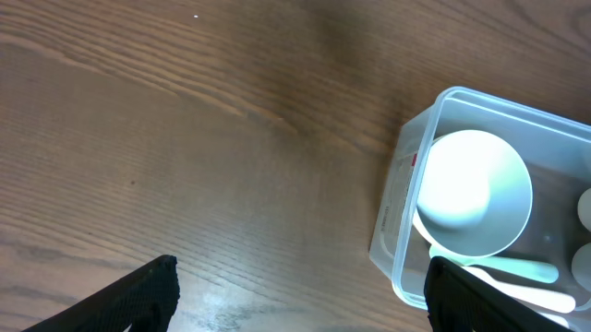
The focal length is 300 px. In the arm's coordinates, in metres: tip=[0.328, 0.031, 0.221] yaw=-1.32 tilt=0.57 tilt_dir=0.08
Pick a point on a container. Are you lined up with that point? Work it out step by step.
Container: pixel (548, 138)
Going straight down, the gripper lands at: (273, 219)
Gap right in the picture ≈ 0.259 m
Gap up in the picture ≈ 0.081 m
Picture right, in the arm's axes = (cos(yaw), sin(yaw)) = (cos(-1.32), sin(-1.32)) = (0.248, -0.969)
Picture up, in the arm's axes = (-sin(yaw), cos(yaw)) = (0.969, 0.248)
Move = gap right × picture right + gap up × picture up = 0.259 × (0.248, -0.969) + 0.081 × (0.969, 0.248) = (0.143, -0.231) m
New position = tip + move = (0.328, 0.031) + (0.143, -0.231) = (0.471, -0.200) m
Length of the move = √(0.143² + (-0.231)²) = 0.272 m
Lined up (within 0.02 m)? 0.272 ≥ 0.02, so no
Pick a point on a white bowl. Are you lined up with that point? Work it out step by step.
White bowl: pixel (475, 194)
Going straight down, the gripper lands at: (273, 219)
Gap right in the picture ≈ 0.216 m
Gap up in the picture ≈ 0.029 m
Picture right, in the arm's axes = (cos(yaw), sin(yaw)) = (cos(-1.32), sin(-1.32)) = (0.248, -0.969)
Picture up, in the arm's axes = (-sin(yaw), cos(yaw)) = (0.969, 0.248)
Move = gap right × picture right + gap up × picture up = 0.216 × (0.248, -0.969) + 0.029 × (0.969, 0.248) = (0.082, -0.202) m
New position = tip + move = (0.328, 0.031) + (0.082, -0.202) = (0.410, -0.171) m
Length of the move = √(0.082² + (-0.202)²) = 0.218 m
Lined up (within 0.02 m)? 0.218 ≥ 0.02, so no
